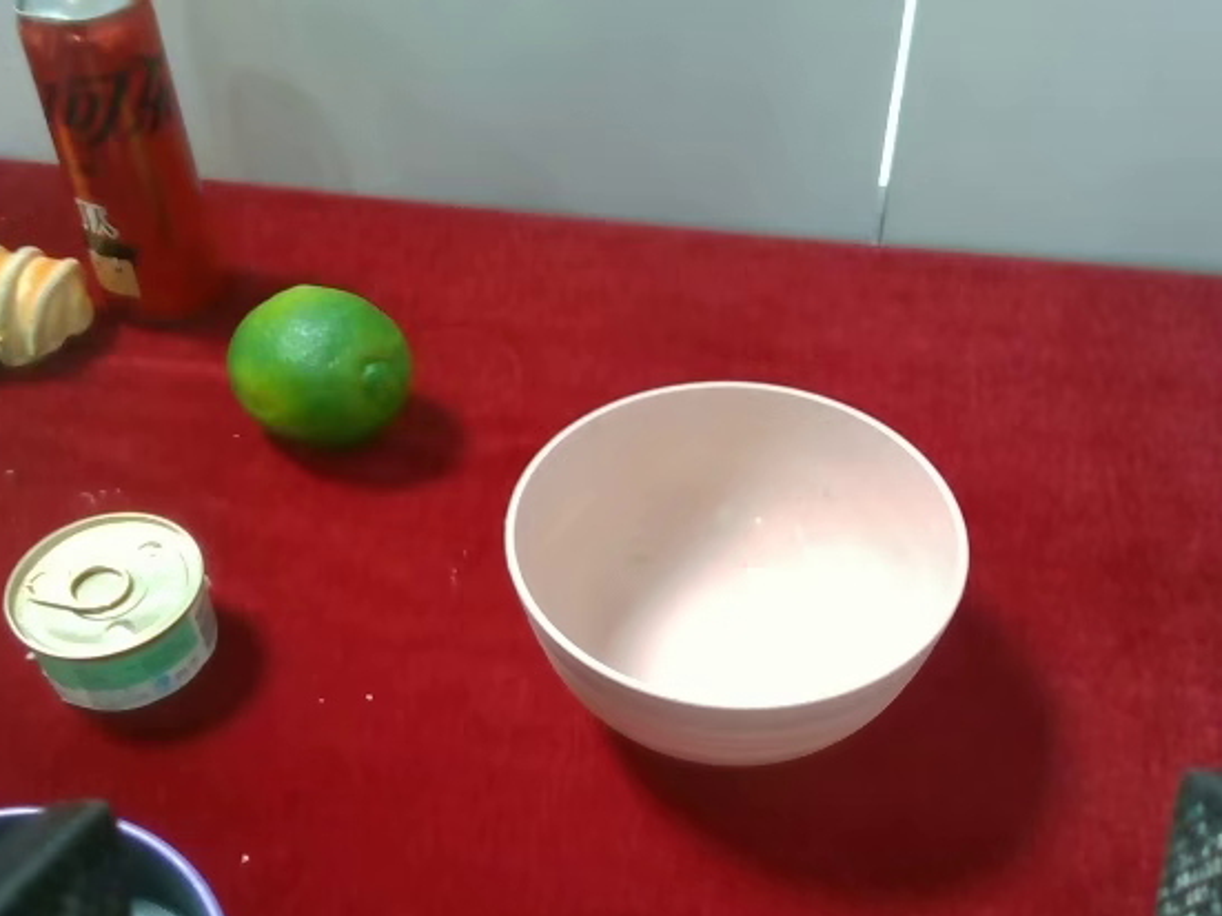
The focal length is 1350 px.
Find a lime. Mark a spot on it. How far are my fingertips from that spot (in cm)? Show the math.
Where the fingertips would meet: at (637, 872), depth ≈ 12.0 cm
Lime: at (322, 364), depth ≈ 52.7 cm
Ahead = object depth − fingertip depth = 52.7 − 12.0 = 40.7 cm
Right of the fingertips ≈ -11.4 cm
Down from the fingertips ≈ -9.7 cm
Straight-line distance = √(ahead² + right² + down²) = √(40.7² + (-11.4)² + (-9.7)²) = 43.4 cm
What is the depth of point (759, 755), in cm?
41.0
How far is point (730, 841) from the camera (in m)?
0.433
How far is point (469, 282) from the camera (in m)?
0.658
